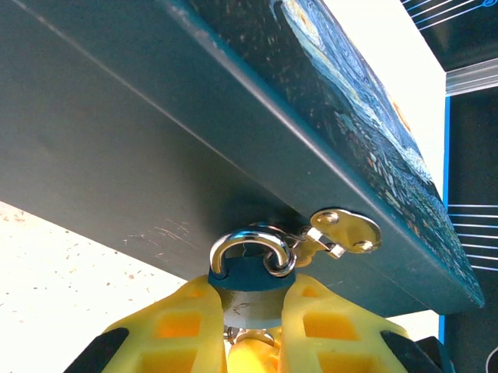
[request] Guess how far the padlock seen at <251, 285> is from the lens. Give it in inches. Tell me briefly.
[reply] Looking through the camera, the padlock seen at <251, 285> is about 3.2 in away.
[request] Tell me how wide the padlock seen at <251, 285> is. Give it in inches. Tell me briefly.
[reply] The span of the padlock seen at <251, 285> from edge to edge is 0.9 in.
